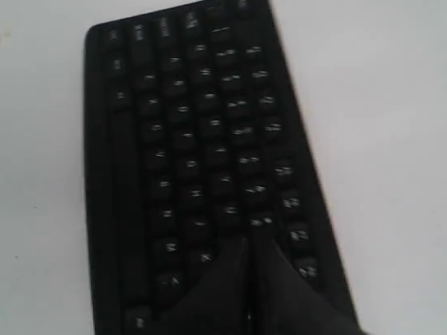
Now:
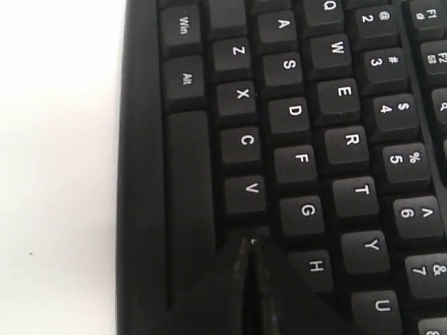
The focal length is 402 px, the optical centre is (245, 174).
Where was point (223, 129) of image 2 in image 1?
[141, 123]
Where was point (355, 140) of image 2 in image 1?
[215, 123]
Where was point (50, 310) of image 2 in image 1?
[44, 239]
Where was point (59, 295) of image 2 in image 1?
[49, 230]
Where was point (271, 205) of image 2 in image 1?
[169, 163]
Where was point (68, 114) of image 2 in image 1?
[50, 123]
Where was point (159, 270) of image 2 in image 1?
[106, 205]
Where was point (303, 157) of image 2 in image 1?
[186, 135]
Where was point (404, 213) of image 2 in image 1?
[240, 160]
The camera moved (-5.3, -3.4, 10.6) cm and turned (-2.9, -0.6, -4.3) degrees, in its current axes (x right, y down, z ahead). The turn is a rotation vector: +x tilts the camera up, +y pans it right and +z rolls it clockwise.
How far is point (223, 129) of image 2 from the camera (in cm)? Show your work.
In image 1: (141, 123)
Lens distortion: small
With the camera's turn undone = (141, 123) rotated by (2.9, 0.6, 4.3) degrees = (150, 95)
Disparity in x = 150 − 223 = -73 px
Pixels from centre = 150 − 245 = -95 px
Depth = (focal length × move right − pixels from centre × move ahead) / disparity = (402 × (-5.3) − (-95) × 10.6) / (-73) = (-2130.6 − (-1007)) / (-73) = -1123.6 / (-73) = 15.4 cm
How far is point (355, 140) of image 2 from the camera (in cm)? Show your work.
In image 1: (215, 123)
Lens distortion: small
With the camera's turn undone = (215, 123) rotated by (2.9, 0.6, 4.3) degrees = (224, 100)
Disparity in x = 224 − 355 = -131 px
Pixels from centre = 224 − 245 = -21 px
Depth = (focal length × move right − pixels from centre × move ahead) / disparity = (402 × (-5.3) − (-21) × 10.6) / (-131) = (-2130.6 − (-222.6)) / (-131) = -1908 / (-131) = 14.6 cm
